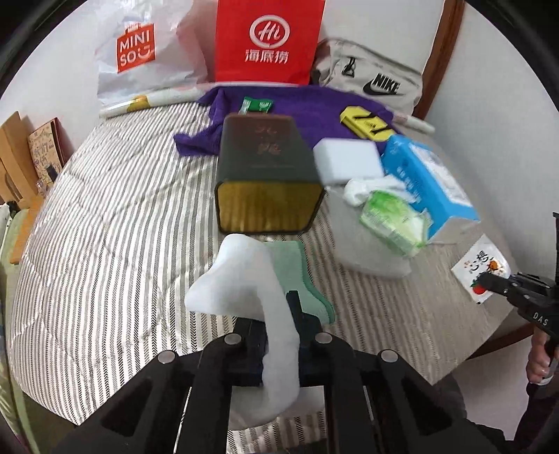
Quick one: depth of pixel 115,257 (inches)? ~6.1 inches
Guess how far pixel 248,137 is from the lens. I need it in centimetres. ~16.7 centimetres
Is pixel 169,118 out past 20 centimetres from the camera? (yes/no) Yes
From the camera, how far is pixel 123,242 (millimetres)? ~165 millimetres
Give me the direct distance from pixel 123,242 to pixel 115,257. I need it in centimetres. ~1.7 centimetres
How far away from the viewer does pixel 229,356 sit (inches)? ~2.8 inches
